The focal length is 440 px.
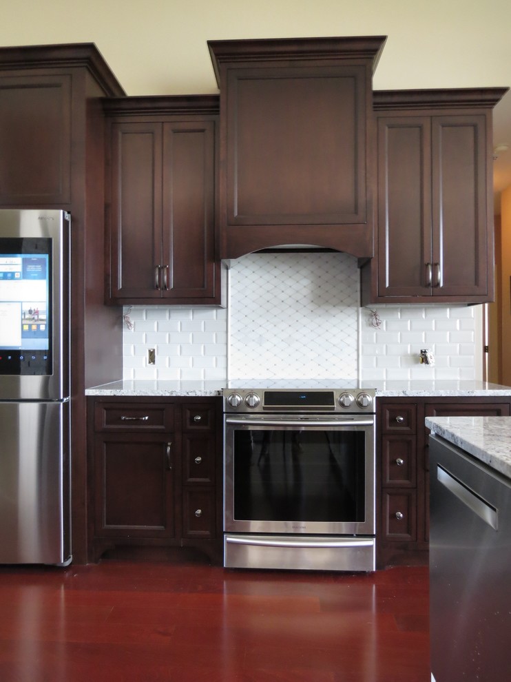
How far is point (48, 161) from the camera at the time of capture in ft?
8.23

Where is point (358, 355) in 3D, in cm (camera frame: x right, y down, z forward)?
(71, 10, 307)

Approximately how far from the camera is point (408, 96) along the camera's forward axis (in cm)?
264

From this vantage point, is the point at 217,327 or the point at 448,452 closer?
the point at 448,452

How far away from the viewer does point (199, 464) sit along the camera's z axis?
251 cm

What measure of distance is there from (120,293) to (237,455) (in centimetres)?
124

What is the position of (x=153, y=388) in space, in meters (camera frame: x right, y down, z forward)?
(-0.59, 0.28, 2.55)

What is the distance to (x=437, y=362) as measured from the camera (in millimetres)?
3068

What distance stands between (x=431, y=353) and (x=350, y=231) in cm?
109

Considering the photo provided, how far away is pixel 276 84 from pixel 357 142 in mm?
581

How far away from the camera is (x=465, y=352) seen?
306 centimetres

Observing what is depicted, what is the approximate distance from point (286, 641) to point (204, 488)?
2.93 feet

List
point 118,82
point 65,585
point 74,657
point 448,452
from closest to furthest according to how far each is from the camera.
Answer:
point 448,452
point 74,657
point 65,585
point 118,82

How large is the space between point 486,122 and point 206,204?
1755mm

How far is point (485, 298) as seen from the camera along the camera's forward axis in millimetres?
2676

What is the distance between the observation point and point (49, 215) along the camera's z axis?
7.88ft

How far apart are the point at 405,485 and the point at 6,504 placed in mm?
2191

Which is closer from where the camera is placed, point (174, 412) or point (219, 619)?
point (219, 619)

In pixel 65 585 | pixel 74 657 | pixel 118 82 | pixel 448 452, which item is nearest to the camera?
pixel 448 452

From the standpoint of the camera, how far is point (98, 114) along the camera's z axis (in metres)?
2.66

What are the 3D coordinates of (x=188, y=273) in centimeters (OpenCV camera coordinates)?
(-42, -43, 278)

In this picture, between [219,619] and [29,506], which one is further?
[29,506]

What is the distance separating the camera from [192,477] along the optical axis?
8.25 feet
